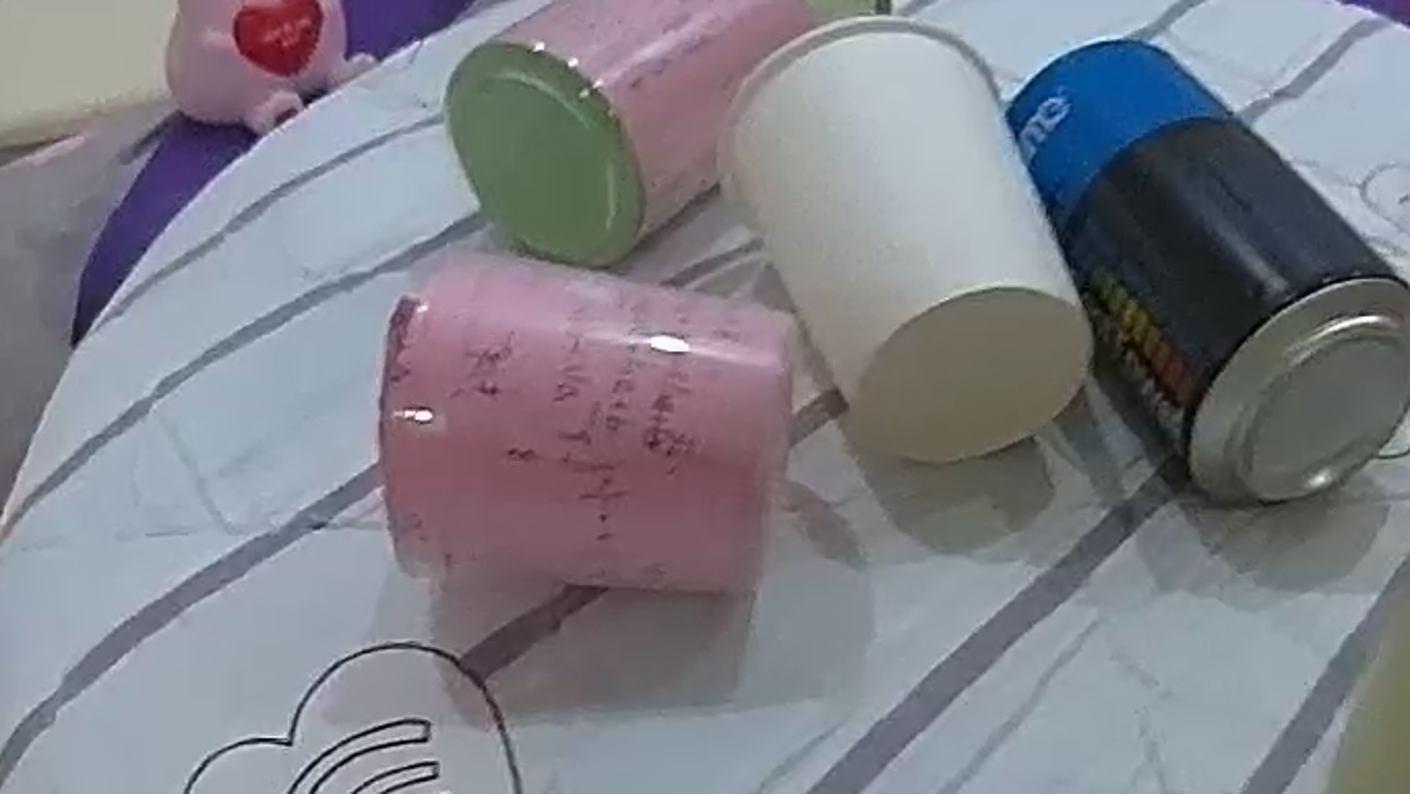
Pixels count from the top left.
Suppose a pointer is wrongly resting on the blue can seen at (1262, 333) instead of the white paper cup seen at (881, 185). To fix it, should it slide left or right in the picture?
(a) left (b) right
(a)
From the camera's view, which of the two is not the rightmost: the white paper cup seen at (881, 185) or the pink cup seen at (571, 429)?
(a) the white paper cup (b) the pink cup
(b)
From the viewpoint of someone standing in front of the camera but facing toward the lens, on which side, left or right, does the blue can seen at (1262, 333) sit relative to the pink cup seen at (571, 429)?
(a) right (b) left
(b)
